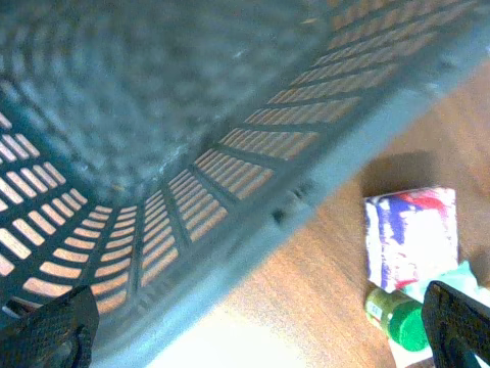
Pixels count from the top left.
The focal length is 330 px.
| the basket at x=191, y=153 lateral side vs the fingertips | left |
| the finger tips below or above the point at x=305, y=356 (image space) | above |
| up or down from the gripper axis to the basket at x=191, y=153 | down |
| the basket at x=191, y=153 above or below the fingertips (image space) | above |
